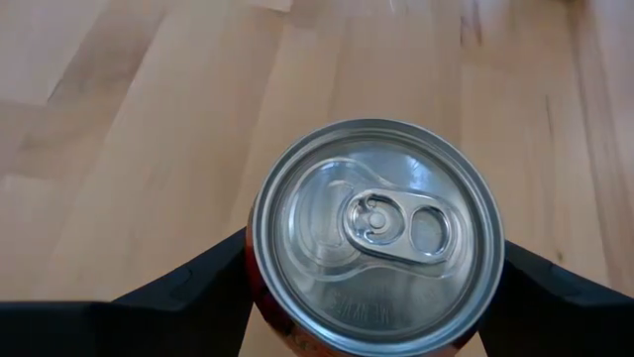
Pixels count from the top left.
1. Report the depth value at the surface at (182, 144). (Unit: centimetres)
21.0 cm
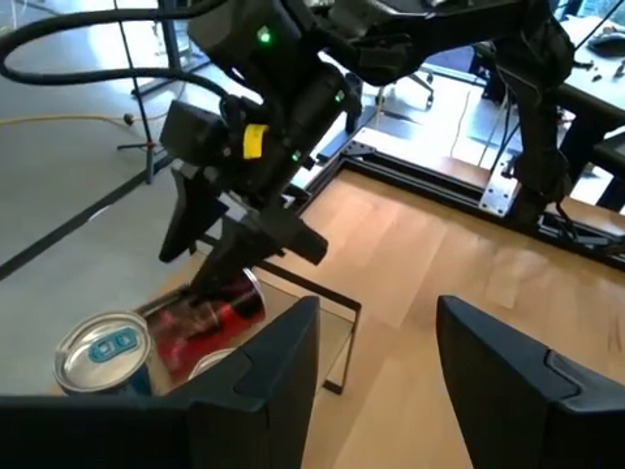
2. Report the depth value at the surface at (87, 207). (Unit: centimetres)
199.1 cm
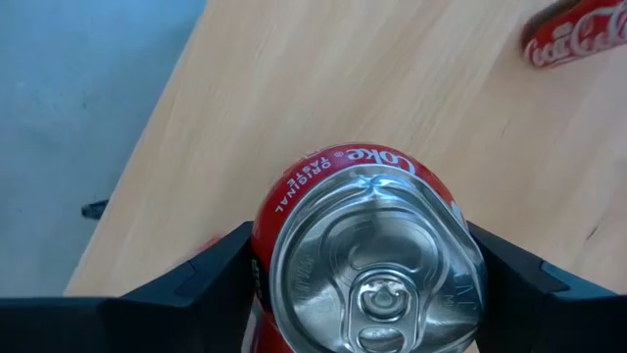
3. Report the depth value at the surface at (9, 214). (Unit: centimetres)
111.3 cm
